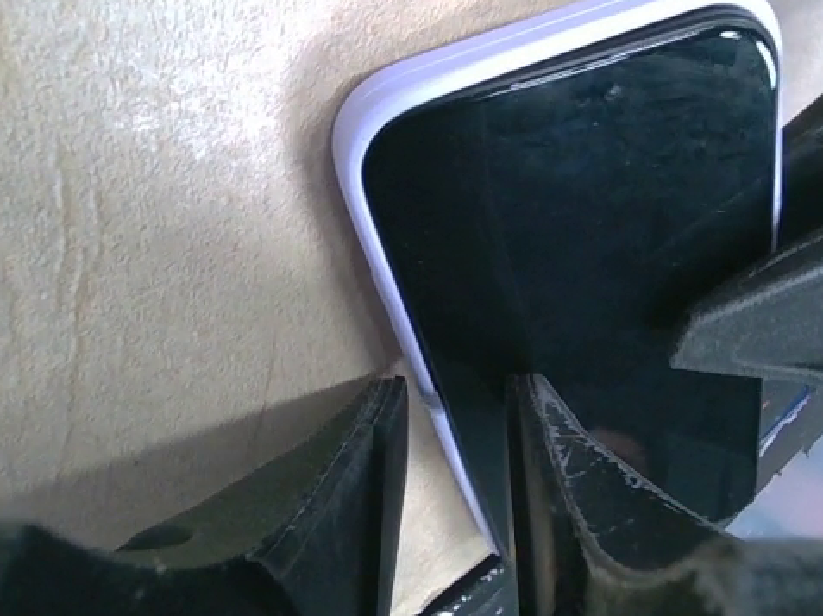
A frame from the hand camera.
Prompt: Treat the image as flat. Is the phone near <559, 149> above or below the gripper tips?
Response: In the image, the phone near <559, 149> is above the gripper tips.

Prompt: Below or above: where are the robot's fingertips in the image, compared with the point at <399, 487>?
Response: The robot's fingertips appear above the point at <399, 487> in the image.

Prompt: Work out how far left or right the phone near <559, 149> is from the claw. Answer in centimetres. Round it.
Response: My estimate is 2 cm to the right.

